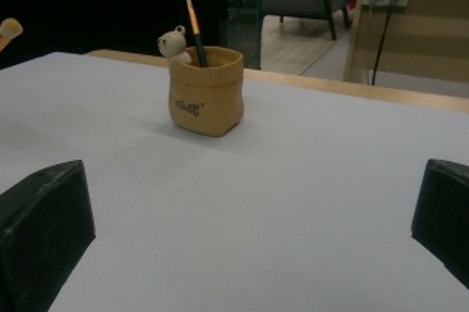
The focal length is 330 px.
The pot has a width of 3.0 in.
